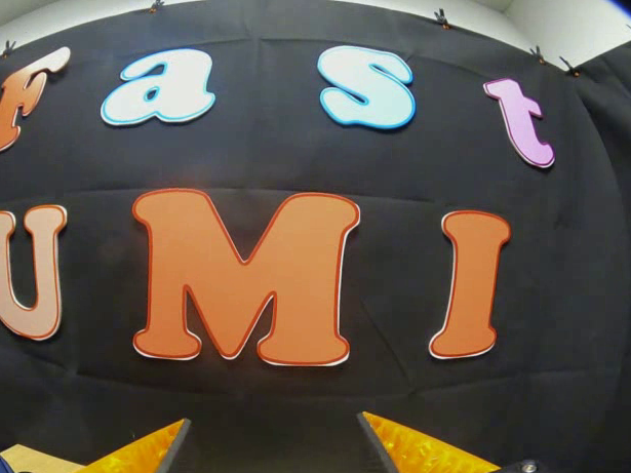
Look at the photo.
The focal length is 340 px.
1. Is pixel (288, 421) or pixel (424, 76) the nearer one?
pixel (288, 421)
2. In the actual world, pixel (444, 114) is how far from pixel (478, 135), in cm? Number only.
8.3
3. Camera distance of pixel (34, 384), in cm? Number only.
41.4
